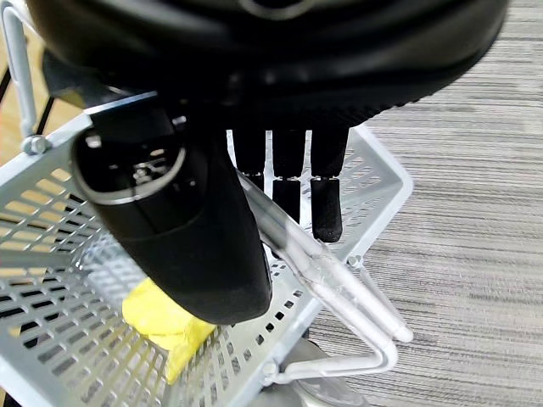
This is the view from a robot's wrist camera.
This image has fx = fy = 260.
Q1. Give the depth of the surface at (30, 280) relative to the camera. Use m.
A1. 0.250 m.

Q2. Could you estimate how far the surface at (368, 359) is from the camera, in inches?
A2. 4.7 in.

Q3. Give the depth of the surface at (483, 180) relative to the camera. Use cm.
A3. 56.5 cm.

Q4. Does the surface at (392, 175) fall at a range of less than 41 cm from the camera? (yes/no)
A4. Yes.

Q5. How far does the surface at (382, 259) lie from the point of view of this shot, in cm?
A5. 54.8 cm.

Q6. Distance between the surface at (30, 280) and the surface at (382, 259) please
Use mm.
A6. 564 mm.

